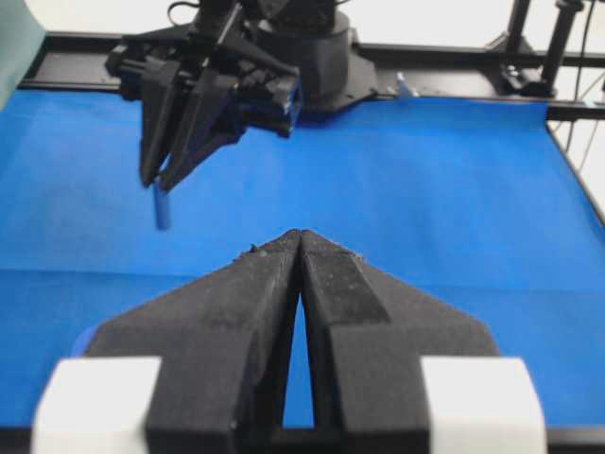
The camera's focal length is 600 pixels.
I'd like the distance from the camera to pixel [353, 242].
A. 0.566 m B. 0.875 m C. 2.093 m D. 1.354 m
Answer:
A.
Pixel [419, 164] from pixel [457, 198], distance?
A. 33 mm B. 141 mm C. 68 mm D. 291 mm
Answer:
C.
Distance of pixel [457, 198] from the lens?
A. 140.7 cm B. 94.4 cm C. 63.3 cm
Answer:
C.
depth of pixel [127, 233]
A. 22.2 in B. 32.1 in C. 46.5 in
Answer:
A.
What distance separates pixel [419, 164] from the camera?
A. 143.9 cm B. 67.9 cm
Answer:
B.
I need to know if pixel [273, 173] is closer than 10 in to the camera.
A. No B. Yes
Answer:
A.
